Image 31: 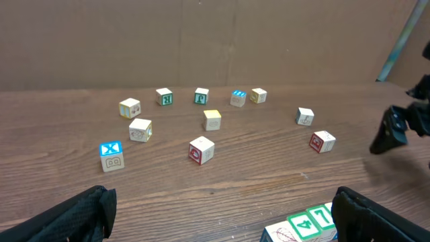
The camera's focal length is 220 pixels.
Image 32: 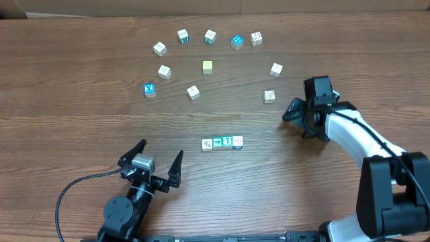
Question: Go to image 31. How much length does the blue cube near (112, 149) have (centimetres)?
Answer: approximately 4.2cm

